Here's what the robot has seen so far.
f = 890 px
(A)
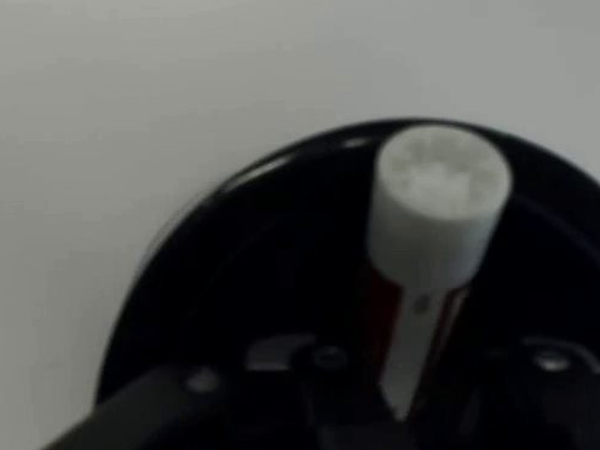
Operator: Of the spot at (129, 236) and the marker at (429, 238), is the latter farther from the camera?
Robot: no
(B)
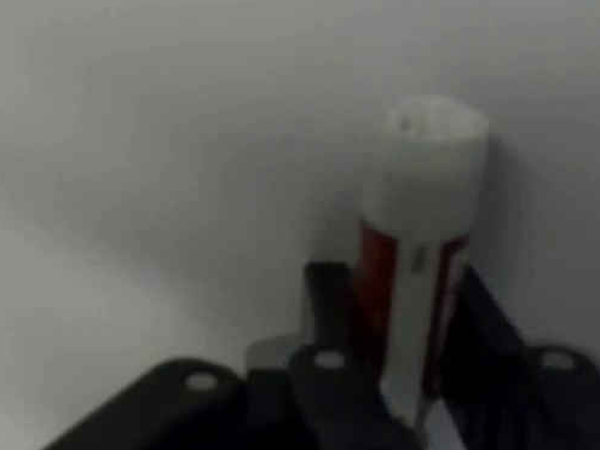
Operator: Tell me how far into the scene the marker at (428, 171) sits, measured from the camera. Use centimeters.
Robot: 13.6
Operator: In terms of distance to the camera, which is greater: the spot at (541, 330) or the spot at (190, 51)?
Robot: spot at (541, 330)
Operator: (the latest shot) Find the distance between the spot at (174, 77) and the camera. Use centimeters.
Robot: 14.7
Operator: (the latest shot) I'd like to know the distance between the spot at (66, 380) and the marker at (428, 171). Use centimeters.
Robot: 8.5
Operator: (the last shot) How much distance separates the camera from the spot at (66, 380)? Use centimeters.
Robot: 17.4
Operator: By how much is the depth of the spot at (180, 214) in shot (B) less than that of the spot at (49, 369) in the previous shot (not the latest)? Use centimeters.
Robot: 5.6
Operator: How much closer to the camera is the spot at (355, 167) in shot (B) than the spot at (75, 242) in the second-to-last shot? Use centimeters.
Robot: 5.8
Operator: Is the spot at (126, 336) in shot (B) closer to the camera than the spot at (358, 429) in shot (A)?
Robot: no
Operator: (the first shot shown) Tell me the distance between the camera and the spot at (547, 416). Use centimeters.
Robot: 11.3
